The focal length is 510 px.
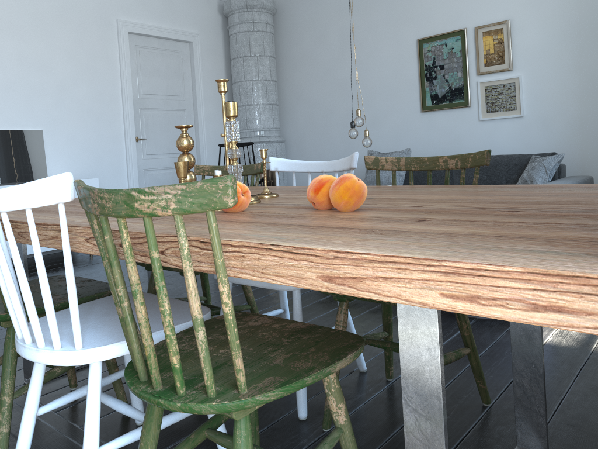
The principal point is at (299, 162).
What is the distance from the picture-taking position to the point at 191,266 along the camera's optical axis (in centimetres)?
84

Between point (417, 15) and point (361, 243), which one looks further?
point (417, 15)

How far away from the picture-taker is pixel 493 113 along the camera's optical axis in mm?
5228

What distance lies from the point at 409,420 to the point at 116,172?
208 inches

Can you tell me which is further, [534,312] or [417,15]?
[417,15]

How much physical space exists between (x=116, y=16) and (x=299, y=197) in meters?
4.98

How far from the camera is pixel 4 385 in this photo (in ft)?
4.87

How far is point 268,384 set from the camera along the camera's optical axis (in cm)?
92

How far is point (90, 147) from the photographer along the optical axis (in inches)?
217

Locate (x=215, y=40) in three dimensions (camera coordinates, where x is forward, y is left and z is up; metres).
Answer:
(6.90, 1.12, 1.64)

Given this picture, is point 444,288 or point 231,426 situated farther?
point 231,426

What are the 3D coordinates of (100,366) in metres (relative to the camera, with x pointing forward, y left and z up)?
(1.20, 0.46, -0.48)

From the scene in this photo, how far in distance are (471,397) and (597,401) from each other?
38 centimetres

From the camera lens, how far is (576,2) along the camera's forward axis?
15.4 feet

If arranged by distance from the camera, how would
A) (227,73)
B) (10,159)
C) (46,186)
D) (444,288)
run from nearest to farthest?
(444,288) → (46,186) → (10,159) → (227,73)

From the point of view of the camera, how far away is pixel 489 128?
208 inches

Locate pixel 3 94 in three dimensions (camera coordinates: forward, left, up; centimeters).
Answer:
(486, 279, 65)

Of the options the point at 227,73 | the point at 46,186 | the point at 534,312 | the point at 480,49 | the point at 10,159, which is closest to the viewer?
the point at 534,312

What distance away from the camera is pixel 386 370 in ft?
6.15

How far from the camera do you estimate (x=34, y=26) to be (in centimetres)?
510

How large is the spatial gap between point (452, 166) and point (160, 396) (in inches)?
47.0

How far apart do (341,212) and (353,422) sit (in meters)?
0.83

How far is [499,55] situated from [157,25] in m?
3.90
